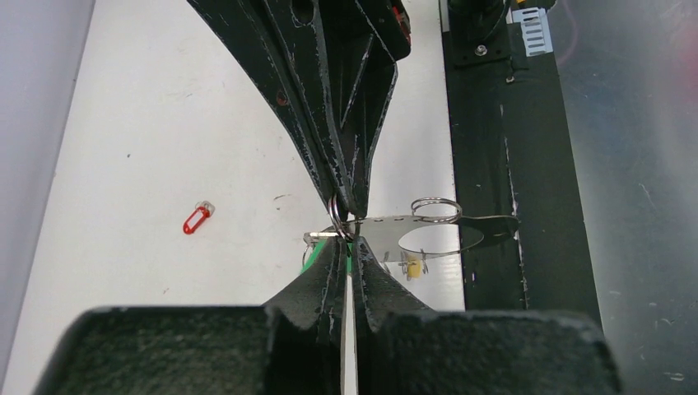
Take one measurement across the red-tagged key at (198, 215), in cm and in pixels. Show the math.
Physical size ≈ 5.4 cm
Endpoints: (184, 230), (210, 204)
Apparent size = √((210 - 184)² + (230 - 204)²) = 37 px
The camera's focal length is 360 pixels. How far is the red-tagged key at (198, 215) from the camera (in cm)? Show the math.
Distance from the camera = focal length · physical size / apparent size = 360 · 5.4 / 37 = 52.5 cm
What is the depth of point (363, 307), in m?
0.077
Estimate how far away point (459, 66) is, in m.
0.462
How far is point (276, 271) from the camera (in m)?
0.464
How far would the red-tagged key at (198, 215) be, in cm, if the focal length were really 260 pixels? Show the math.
Distance from the camera = focal length · physical size / apparent size = 260 · 5.4 / 37 = 37.9 cm
